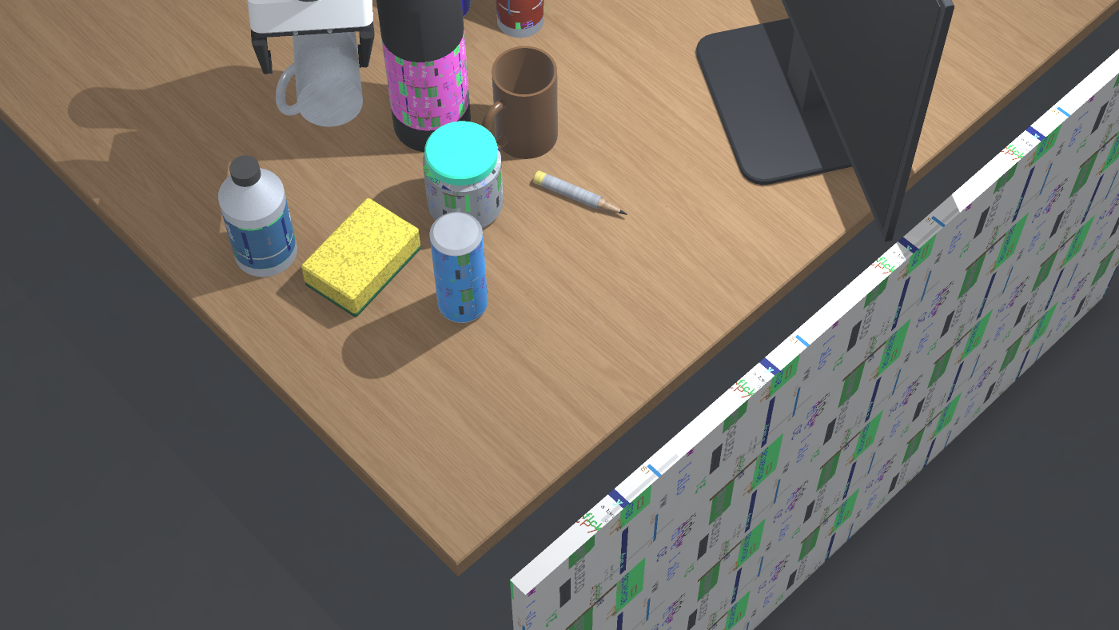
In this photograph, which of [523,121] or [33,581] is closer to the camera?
[523,121]

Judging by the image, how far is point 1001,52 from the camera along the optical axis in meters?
2.070

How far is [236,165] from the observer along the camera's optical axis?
180.2 cm

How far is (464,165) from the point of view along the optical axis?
186.4 centimetres

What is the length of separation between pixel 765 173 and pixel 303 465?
847 millimetres

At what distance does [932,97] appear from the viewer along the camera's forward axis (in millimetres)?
2035

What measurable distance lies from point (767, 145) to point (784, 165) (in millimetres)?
33

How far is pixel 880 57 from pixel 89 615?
51.28 inches

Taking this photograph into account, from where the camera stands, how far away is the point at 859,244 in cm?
265.5

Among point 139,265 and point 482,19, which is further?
point 139,265

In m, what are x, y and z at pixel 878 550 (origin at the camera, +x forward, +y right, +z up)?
(2.391, 0.427, -0.316)

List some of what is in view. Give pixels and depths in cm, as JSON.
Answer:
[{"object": "sponge", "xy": [361, 257], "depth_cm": 187.8}, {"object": "bottle", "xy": [257, 218], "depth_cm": 182.2}]

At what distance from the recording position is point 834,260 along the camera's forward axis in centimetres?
264.0

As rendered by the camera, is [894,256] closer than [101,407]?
Yes

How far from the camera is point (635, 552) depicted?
172.7 cm

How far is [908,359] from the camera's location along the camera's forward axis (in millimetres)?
2013

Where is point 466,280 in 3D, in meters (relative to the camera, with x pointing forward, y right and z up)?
(1.806, -0.094, 0.035)

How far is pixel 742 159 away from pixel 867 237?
73.4cm
